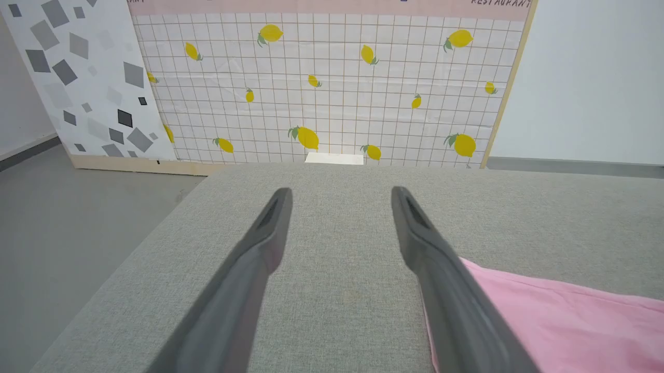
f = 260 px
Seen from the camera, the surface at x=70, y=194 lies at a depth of 98.5 cm.
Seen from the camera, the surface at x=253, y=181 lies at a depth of 43.4 cm.
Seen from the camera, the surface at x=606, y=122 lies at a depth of 97.9 cm.
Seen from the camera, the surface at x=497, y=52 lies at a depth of 74.7 cm.
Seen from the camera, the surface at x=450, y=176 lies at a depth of 42.8 cm.
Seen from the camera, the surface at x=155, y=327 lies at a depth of 22.1 cm.
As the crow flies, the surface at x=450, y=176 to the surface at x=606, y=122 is 109.8 cm.
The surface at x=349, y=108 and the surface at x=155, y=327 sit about 78.9 cm from each other.
